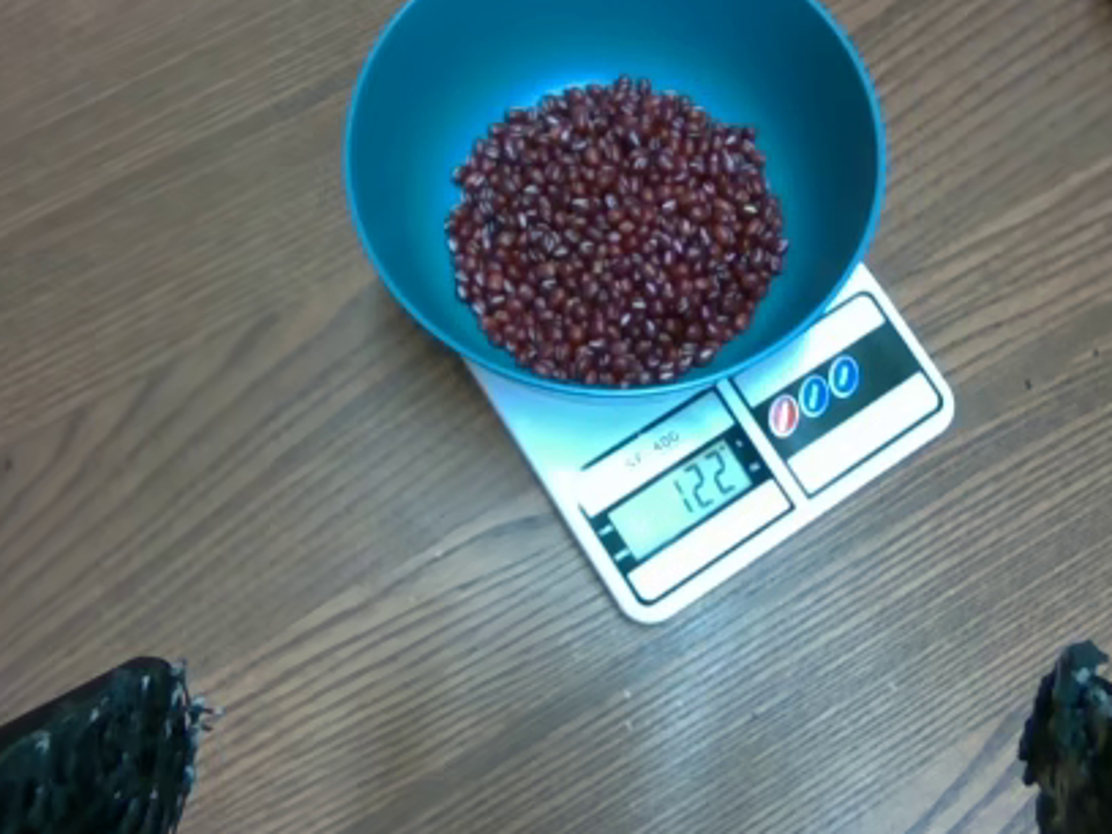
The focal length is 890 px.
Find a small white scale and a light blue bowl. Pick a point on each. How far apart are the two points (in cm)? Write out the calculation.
Small white scale: at (753, 461), depth: about 33.3 cm
Light blue bowl: at (614, 145), depth: about 33.6 cm
Difference in the image plane: about 13.1 cm
Depth difference = 33.6 - 33.3 = 0.3 cm
Distance = sqrt(difference in the image plane^2 + depth difference^2) = sqrt(13.1^2 + 0.3^2) = 13.1 cm
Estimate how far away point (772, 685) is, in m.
0.327
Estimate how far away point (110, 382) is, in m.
0.356
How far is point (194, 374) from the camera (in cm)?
35.8
